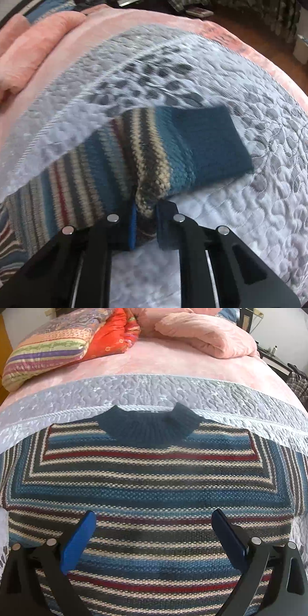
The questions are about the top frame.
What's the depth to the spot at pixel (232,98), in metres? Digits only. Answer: 0.16
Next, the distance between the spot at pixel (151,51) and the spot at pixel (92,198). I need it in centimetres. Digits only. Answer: 26
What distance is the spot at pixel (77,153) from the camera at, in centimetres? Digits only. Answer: 18
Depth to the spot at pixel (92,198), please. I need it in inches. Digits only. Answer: 6
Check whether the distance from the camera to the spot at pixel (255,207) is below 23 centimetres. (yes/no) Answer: Yes.
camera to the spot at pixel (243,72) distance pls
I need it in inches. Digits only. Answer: 7
